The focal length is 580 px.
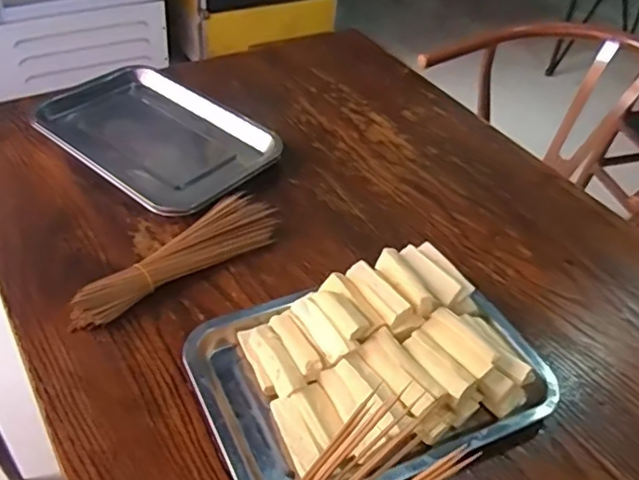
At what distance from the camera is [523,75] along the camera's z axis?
2585mm

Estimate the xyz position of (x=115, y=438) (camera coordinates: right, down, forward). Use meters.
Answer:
(-0.171, 0.166, 0.462)

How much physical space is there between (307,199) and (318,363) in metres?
0.28

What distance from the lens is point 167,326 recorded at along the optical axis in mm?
562

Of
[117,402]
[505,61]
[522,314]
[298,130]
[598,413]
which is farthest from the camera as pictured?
[505,61]

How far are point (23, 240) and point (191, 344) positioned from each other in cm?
25.5

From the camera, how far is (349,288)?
55.2 centimetres

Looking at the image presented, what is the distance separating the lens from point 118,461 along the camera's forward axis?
44.9cm

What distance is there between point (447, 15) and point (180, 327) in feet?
8.29

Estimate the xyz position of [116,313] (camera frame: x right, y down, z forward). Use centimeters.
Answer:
(-20.0, 7.2, 55.4)

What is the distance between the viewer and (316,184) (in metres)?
0.76

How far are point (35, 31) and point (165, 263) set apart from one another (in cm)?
159.7

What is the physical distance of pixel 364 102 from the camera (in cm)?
91.8

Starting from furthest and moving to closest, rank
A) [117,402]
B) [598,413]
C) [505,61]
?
[505,61], [598,413], [117,402]

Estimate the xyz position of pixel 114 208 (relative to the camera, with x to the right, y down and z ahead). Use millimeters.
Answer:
(-240, -37, 668)

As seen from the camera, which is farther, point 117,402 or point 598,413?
point 598,413

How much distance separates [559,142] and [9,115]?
1.07 m

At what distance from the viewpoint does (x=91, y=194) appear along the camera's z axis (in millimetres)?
689

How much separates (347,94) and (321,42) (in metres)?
0.22

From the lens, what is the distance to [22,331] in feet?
1.75

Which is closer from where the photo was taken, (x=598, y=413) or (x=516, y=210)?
(x=598, y=413)

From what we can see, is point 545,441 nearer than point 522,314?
Yes

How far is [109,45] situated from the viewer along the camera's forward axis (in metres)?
2.03
